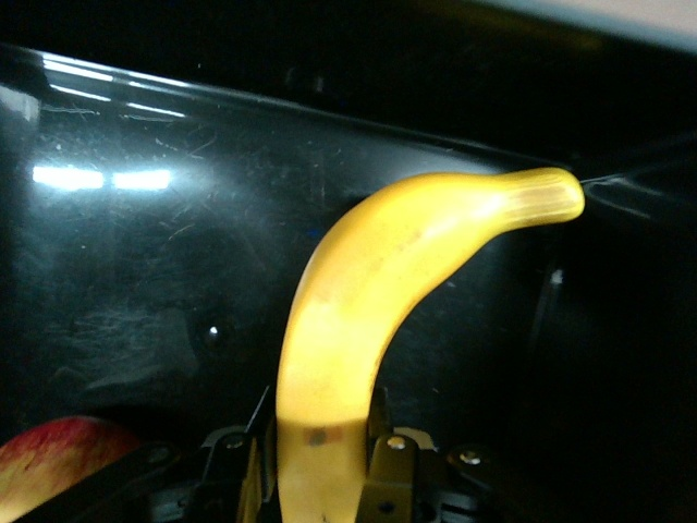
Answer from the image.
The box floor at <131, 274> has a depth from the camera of 0.188 m.
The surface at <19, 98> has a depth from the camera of 0.176 m.
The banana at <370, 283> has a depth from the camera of 0.119 m.
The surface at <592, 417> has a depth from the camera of 0.167 m.
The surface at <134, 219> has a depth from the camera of 0.185 m.
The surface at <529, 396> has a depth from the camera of 0.202 m.
